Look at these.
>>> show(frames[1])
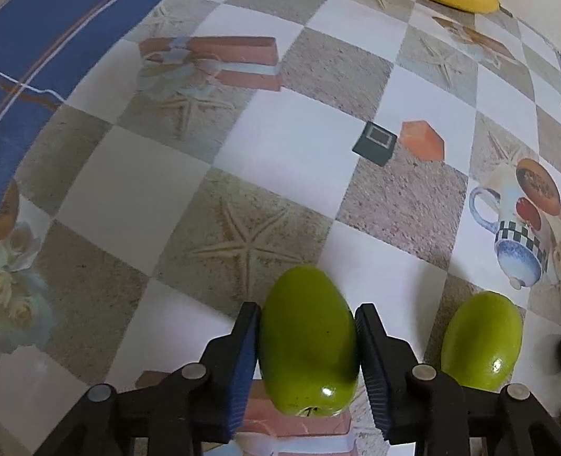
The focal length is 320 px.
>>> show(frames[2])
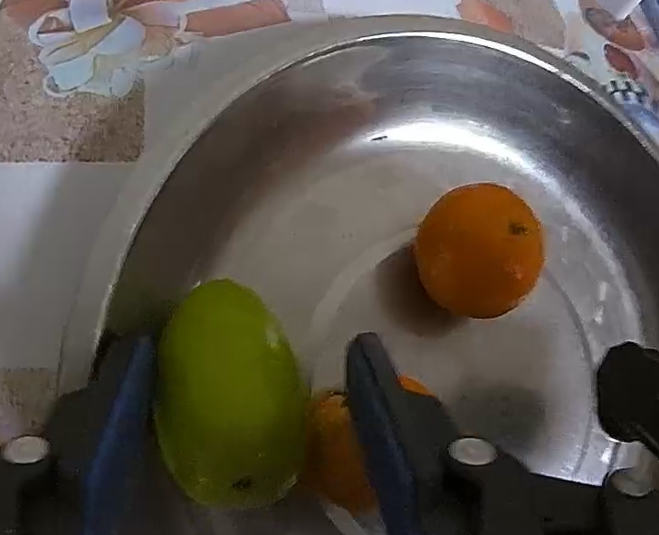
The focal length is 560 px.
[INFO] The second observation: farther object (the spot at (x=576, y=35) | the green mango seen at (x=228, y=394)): the spot at (x=576, y=35)
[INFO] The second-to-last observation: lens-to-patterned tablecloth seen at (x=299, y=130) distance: 16.6 centimeters
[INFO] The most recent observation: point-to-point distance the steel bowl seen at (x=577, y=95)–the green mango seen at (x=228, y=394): 16.2 centimeters
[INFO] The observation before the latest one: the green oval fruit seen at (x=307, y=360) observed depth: 9.6 centimeters
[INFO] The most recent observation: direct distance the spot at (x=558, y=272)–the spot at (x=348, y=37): 11.4 centimeters
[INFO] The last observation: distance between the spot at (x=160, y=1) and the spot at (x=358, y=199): 10.0 centimeters
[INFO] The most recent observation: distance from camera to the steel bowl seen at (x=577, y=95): 18.8 centimeters
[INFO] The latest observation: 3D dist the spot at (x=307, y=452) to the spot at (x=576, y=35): 23.3 centimeters
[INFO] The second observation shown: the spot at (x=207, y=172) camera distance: 14.1 centimeters
